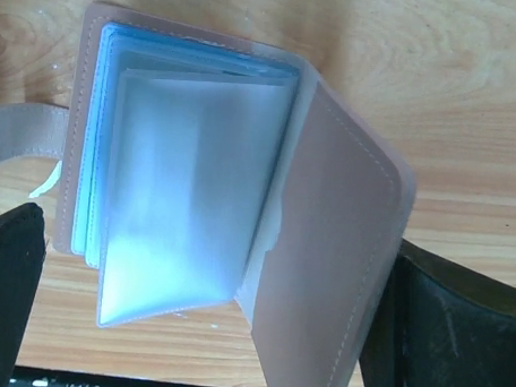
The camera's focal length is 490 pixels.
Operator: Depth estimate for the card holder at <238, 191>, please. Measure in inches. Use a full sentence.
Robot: The z-distance from the camera to the card holder at <238, 191> is 6.9 inches.
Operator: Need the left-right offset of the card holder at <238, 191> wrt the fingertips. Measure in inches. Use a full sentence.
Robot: Seen from the wrist camera, the card holder at <238, 191> is offset from the fingertips by 0.7 inches to the right.
